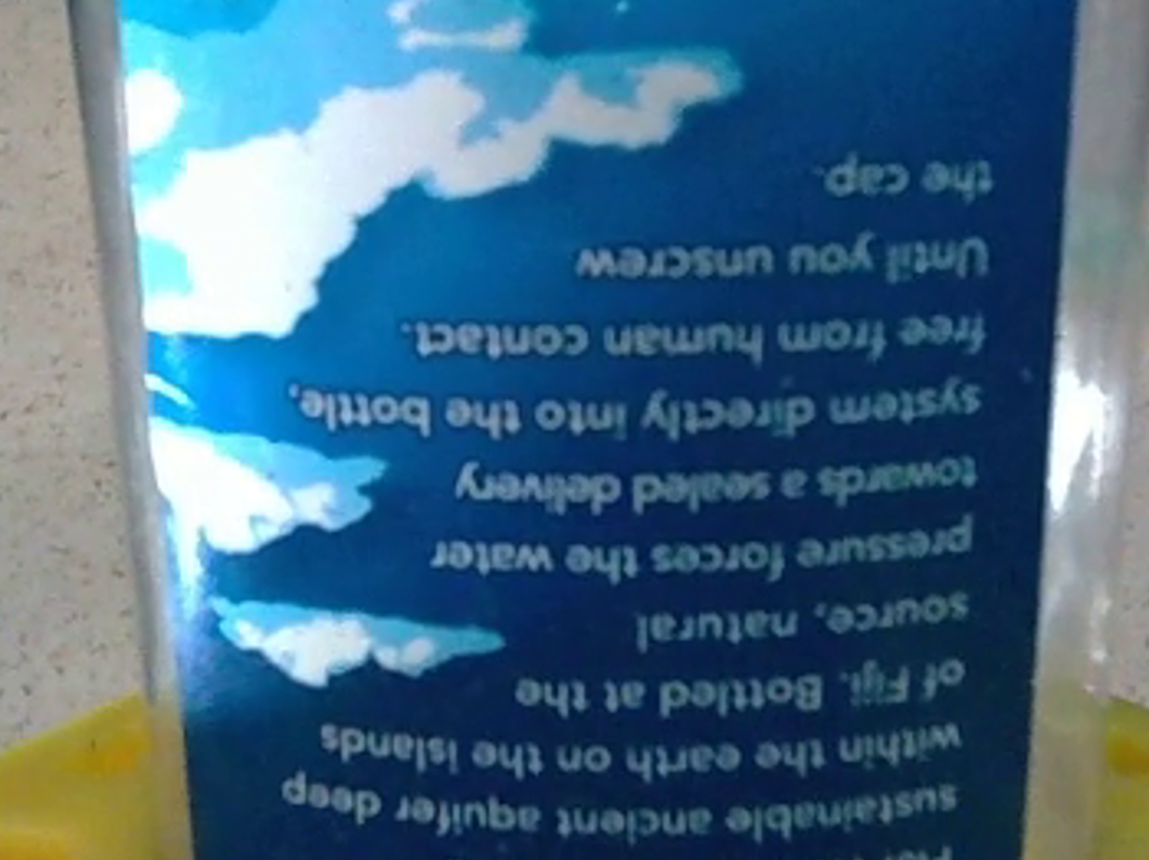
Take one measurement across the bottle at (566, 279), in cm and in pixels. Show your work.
Actual size: about 5.0 cm
Opposite edges: (106, 279), (1144, 279)
Apparent size = 1144 - 106 = 1038 px
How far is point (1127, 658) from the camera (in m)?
0.39
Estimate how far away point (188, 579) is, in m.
0.06
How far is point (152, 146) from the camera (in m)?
0.06
